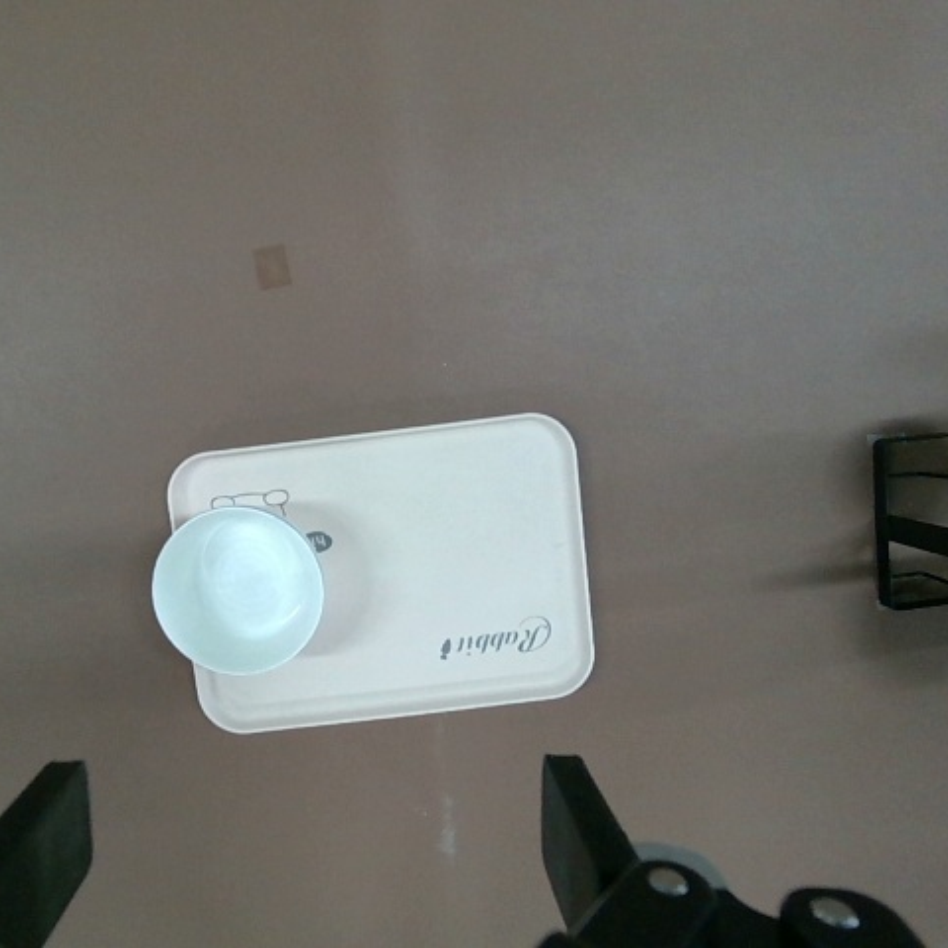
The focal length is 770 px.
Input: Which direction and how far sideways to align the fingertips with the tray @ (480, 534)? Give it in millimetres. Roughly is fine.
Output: 95 mm right
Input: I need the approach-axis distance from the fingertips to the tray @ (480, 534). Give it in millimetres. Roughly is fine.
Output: 416 mm
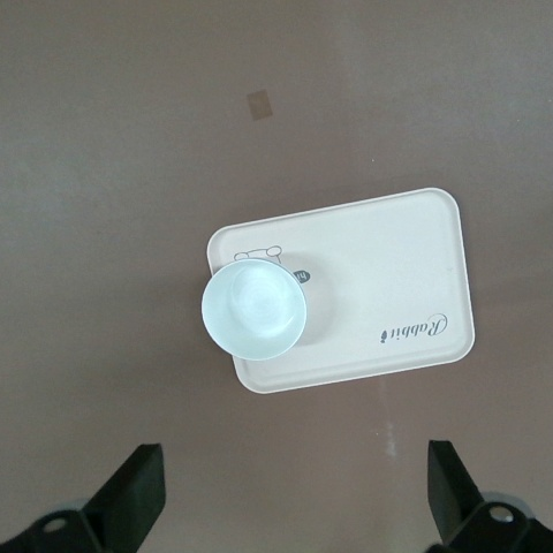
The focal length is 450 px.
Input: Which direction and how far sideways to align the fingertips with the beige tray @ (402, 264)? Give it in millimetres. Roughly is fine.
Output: 103 mm right
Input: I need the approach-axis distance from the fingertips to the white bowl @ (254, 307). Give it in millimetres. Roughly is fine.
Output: 384 mm
